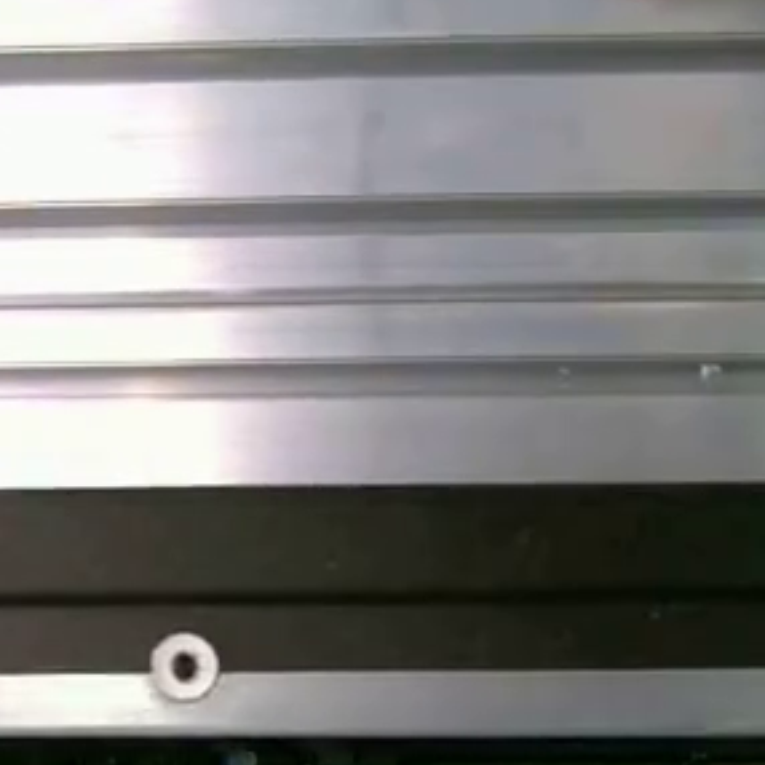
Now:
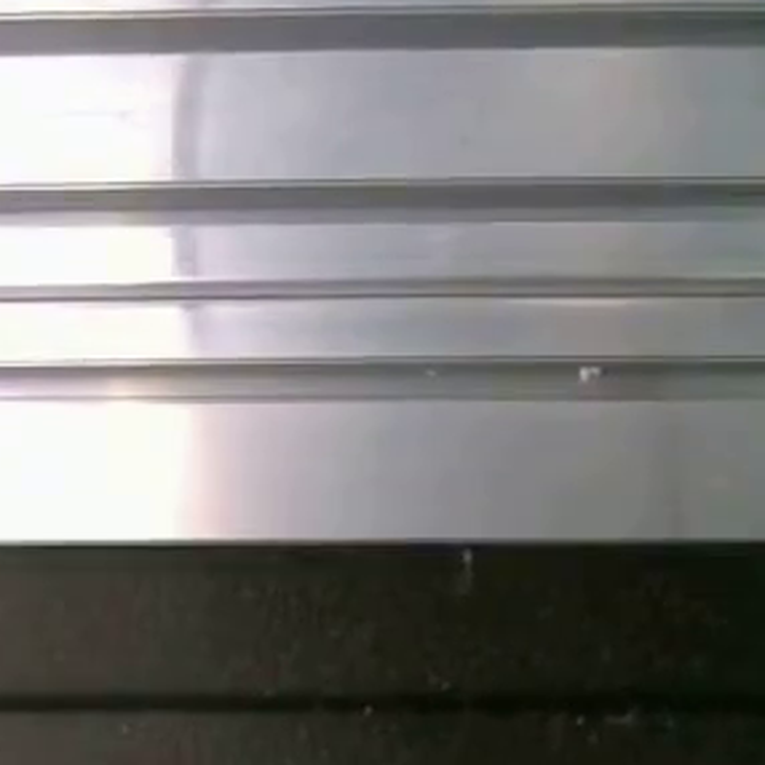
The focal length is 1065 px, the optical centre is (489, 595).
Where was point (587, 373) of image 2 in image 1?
[704, 372]
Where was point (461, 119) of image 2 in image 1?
[593, 137]
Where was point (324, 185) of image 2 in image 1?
[469, 199]
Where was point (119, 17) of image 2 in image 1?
[278, 45]
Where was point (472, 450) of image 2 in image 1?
[603, 441]
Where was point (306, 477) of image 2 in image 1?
[450, 466]
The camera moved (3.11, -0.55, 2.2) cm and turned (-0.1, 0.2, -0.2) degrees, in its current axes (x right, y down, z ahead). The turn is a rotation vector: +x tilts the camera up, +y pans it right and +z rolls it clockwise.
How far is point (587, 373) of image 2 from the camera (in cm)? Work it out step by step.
Match in image 1: (704, 372)
Lens distortion: small
Corrected for the turn = (704, 372) rotated by (0.1, -0.2, 0.2) degrees = (701, 371)
Disparity in x = 701 - 587 = 114 px
Pixels from centre = 701 - 489 = 212 px
Depth = (focal length · move right - pixels from centre · move ahead) / disparity = (1065 · 3.11 - 212 · 2.2) / 114 = (3312.15 - 466.4) / 114 = 2845.75 / 114 = 25.0 cm
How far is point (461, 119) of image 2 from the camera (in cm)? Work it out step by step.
Match in image 1: (593, 137)
Lens distortion: small
Corrected for the turn = (593, 137) rotated by (0.1, -0.2, 0.2) degrees = (591, 135)
Disparity in x = 591 - 461 = 130 px
Pixels from centre = 591 - 489 = 102 px
Depth = (focal length · move right - pixels from centre · move ahead) / disparity = (1065 · 3.11 - 102 · 2.2) / 130 = (3312.15 - 224.4) / 130 = 3087.75 / 130 = 23.8 cm
